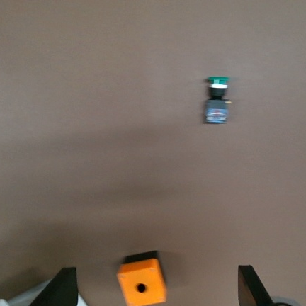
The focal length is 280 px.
Prompt: How much reach is still needed along the approach axis to get level with the orange box @ x=140, y=282?
(A) 30.2 in
(B) 13.2 in
(C) 20.0 in
Response: (B) 13.2 in

Prompt: Must the jaws be moved left so they line up with the orange box @ x=140, y=282?
(A) No
(B) Yes
Response: (B) Yes

